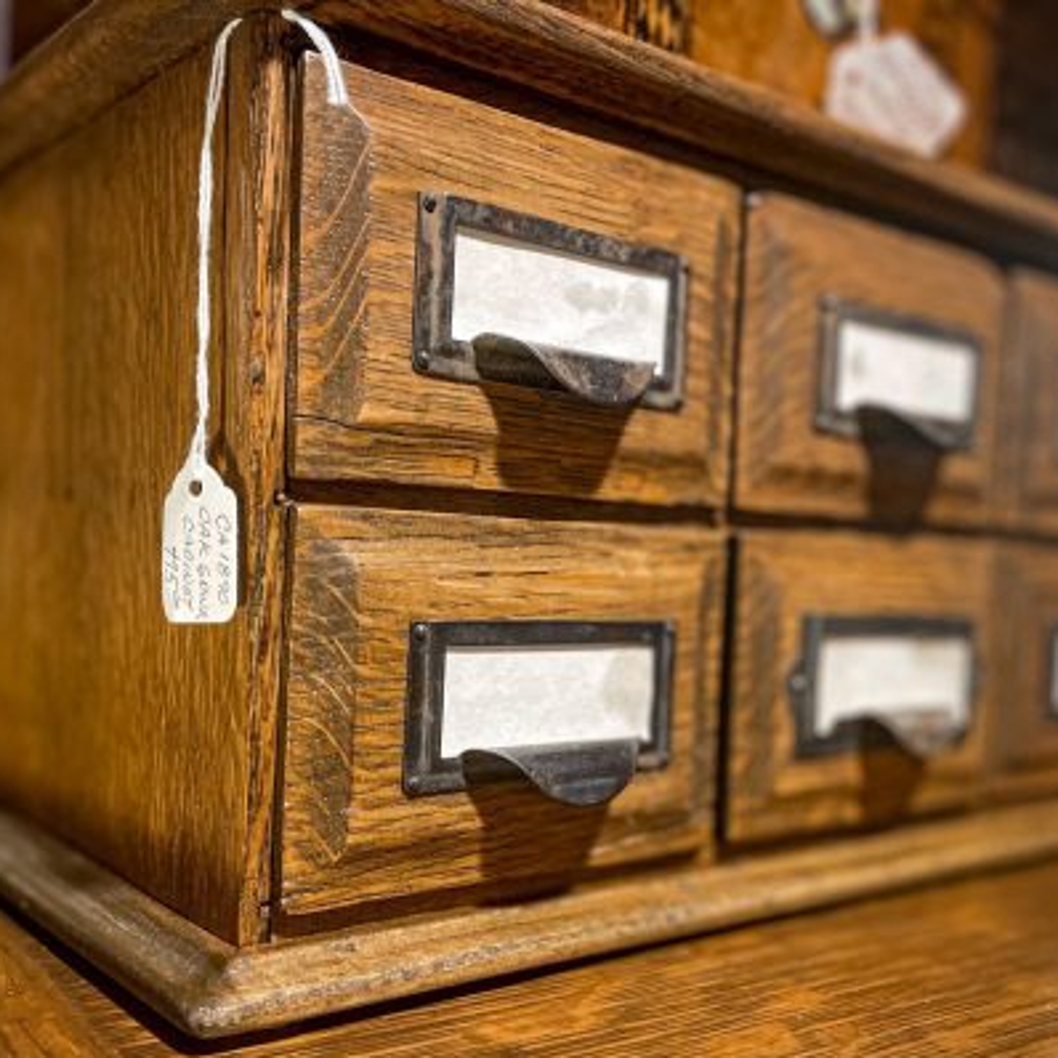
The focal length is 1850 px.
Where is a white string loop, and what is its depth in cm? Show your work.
Location: (203, 240)
Opposite edges: (192, 463), (224, 27)
Size in pixels = √((224 − 192)² + (463 − 27)²) = 437 px
True size ≈ 12.8 cm
Depth = focal length × true size ÷ size in pixels = 1850 × 12.8 ÷ 437 = 54.2 cm
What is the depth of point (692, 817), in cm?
64.3
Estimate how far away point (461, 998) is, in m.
0.566
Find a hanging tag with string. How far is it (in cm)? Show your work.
Location: (200, 482)
Opposite edges: (184, 620), (285, 14)
Size in pixels = √((285 − 184)² + (620 − 14)²) = 614 px
True size ≈ 17.9 cm
Depth = focal length × true size ÷ size in pixels = 1850 × 17.9 ÷ 614 = 53.9 cm
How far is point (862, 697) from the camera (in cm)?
70.3
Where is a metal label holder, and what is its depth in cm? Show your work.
Location: (525, 352)
Opposite edges: (416, 264), (681, 368)
Size in pixels = √((681 − 416)² + (368 − 264)²) = 285 px
True size ≈ 8.7 cm
Depth = focal length × true size ÷ size in pixels = 1850 × 8.7 ÷ 285 = 56.5 cm
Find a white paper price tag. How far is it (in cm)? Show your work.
Location: (200, 546)
Opposite edges: (198, 461), (200, 620)
Size in pixels = √((200 − 198)² + (620 − 461)²) = 159 px
True size ≈ 4.6 cm
Depth = focal length × true size ÷ size in pixels = 1850 × 4.6 ÷ 159 = 53.5 cm
